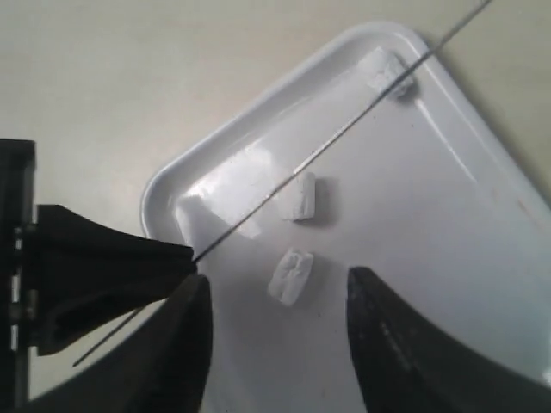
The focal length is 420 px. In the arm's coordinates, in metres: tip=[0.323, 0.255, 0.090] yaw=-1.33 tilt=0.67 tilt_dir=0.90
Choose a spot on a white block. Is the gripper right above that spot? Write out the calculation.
White block: at (291, 273)
Spot straight below the gripper: (366, 285)
Error right in the image: about -0.042 m
Error up in the image: about 0.005 m
Image right, in the arm's axes = (cos(yaw), sin(yaw)) = (cos(-1.33), sin(-1.33)) = (0.238, -0.971)
Image up, in the arm's axes = (-sin(yaw), cos(yaw)) = (0.971, 0.238)
Move = error right * image right + error up * image up = -0.042 * (0.238, -0.971) + 0.005 * (0.971, 0.238) = (-0.005, 0.042) m
Target = tip + move = (0.323, 0.255) + (-0.005, 0.042) = (0.318, 0.297) m
Distance to move = sqrt((-0.005)^2 + 0.042^2) = 0.042 m
Lined up (within 0.02 m)? 0.042 >= 0.02, so no
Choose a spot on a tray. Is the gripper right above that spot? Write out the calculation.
Tray: at (424, 202)
Spot straight below the gripper: (366, 285)
Error right in the image: about 0.029 m
Error up in the image: about 0.042 m
Image right, in the arm's axes = (cos(yaw), sin(yaw)) = (cos(-1.33), sin(-1.33)) = (0.238, -0.971)
Image up, in the arm's axes = (-sin(yaw), cos(yaw)) = (0.971, 0.238)
Move = error right * image right + error up * image up = 0.029 * (0.238, -0.971) + 0.042 * (0.971, 0.238) = (0.048, -0.018) m
Target = tip + move = (0.323, 0.255) + (0.048, -0.018) = (0.371, 0.237) m
Distance to move = sqrt(0.048^2 + (-0.018)^2) = 0.051 m
Lined up (within 0.02 m)? 0.051 >= 0.02, so no
